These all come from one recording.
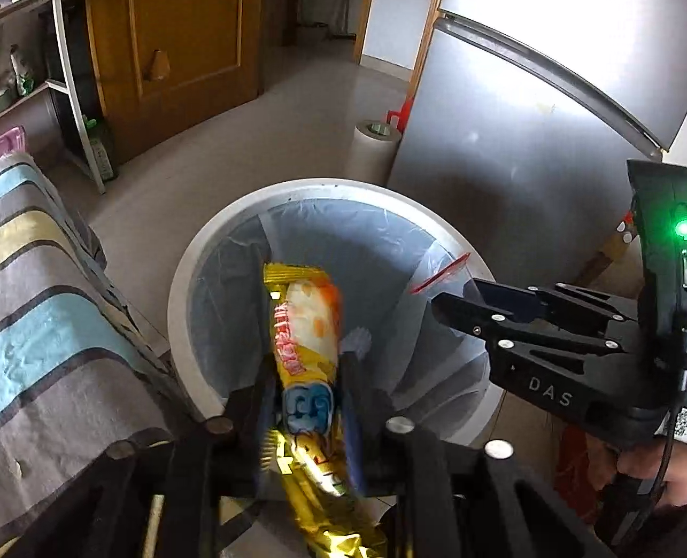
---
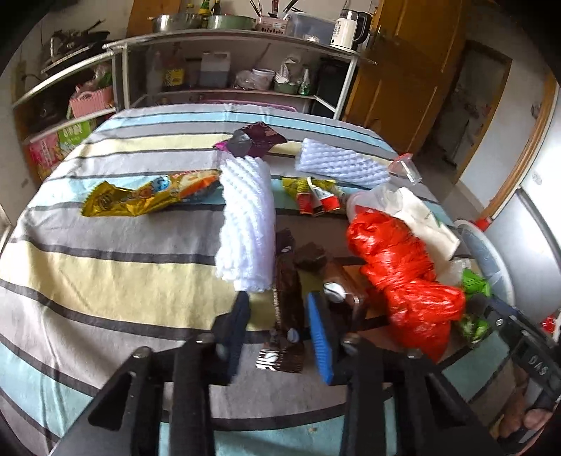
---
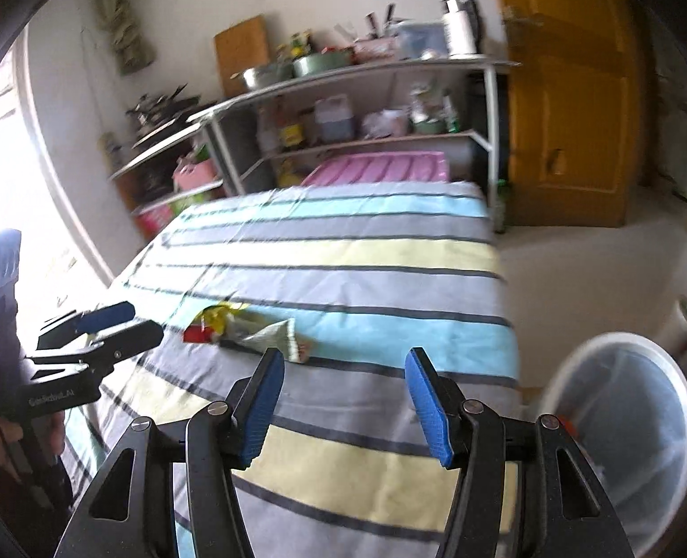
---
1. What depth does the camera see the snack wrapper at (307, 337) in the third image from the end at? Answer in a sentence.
The snack wrapper at (307, 337) in the third image from the end appears at a camera distance of 0.111 m.
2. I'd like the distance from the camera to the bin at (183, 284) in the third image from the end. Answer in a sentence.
By my estimate, the bin at (183, 284) in the third image from the end is 0.194 m from the camera.
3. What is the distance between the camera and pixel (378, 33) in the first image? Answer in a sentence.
The camera sees pixel (378, 33) in the first image at a depth of 1.843 m.
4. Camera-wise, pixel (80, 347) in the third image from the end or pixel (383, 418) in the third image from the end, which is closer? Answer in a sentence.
Between pixel (80, 347) in the third image from the end and pixel (383, 418) in the third image from the end, the one closer to the camera is pixel (383, 418) in the third image from the end.
